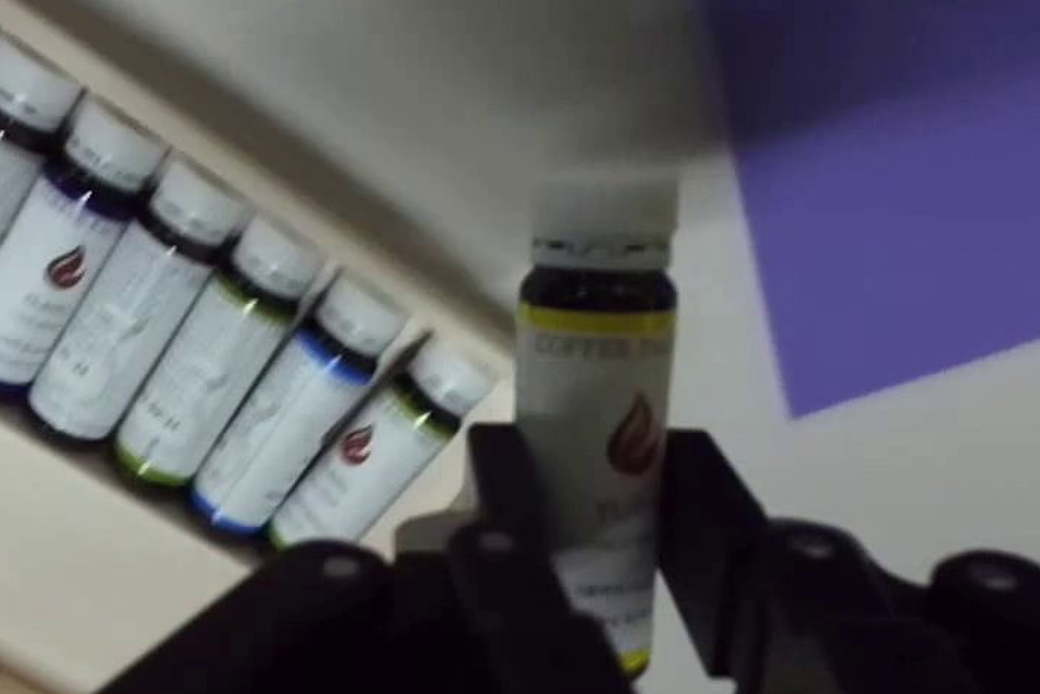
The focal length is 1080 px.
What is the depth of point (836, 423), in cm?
31.4
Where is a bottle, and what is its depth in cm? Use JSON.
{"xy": [594, 388], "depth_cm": 15.8}
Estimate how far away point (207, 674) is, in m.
0.101
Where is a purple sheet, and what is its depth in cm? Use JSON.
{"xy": [996, 140], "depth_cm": 28.5}
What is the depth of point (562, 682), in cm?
9.4
